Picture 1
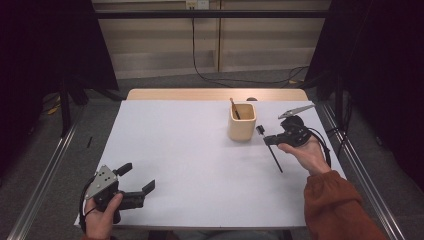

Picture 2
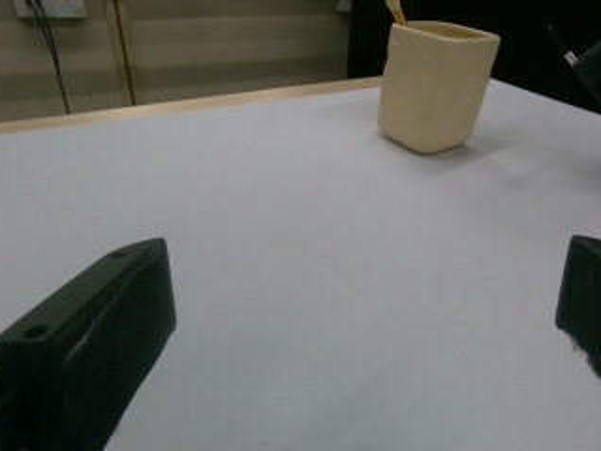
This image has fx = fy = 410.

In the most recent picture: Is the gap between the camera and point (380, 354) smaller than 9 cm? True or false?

false

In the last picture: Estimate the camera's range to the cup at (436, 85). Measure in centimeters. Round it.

Approximately 36 cm.

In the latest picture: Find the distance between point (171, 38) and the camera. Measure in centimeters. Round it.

Roughly 144 cm.

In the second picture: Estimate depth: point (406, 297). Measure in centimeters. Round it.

I'd estimate 24 cm.

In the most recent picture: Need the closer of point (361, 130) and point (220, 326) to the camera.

Point (220, 326) is closer.

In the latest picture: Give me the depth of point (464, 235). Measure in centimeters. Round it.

The depth is 29 cm.

